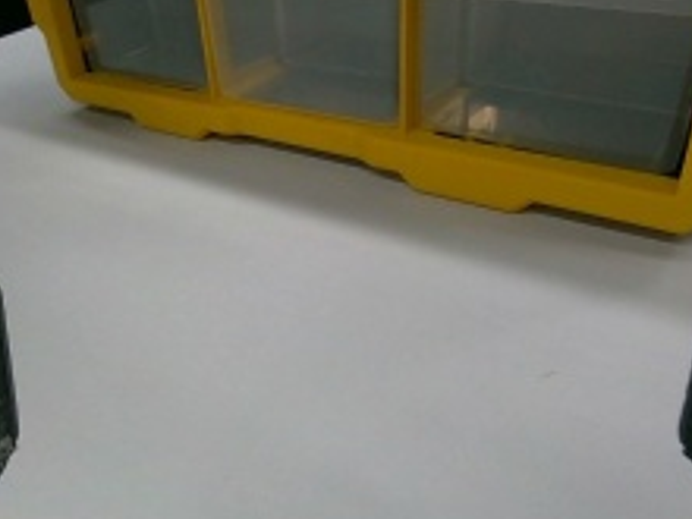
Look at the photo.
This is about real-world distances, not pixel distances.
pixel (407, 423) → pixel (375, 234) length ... 11 cm
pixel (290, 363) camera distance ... 24 cm
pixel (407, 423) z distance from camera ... 21 cm
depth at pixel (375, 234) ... 30 cm
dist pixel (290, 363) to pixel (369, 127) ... 15 cm
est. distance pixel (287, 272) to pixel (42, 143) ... 23 cm
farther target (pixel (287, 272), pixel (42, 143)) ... pixel (42, 143)
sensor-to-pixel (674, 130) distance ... 27 cm
